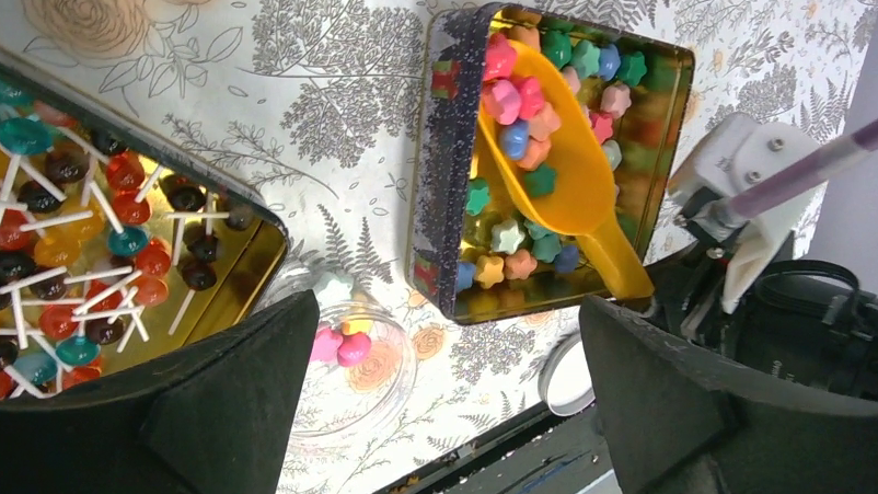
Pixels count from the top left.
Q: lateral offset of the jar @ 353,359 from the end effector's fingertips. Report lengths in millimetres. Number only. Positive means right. -58
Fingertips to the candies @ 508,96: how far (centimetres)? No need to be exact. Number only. 14
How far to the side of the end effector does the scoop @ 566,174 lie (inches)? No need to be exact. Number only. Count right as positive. 3
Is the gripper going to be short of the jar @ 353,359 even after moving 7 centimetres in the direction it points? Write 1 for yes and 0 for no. 0
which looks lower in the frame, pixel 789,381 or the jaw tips pixel 789,381
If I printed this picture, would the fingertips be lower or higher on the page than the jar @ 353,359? higher
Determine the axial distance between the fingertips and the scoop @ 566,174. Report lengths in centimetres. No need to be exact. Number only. 14
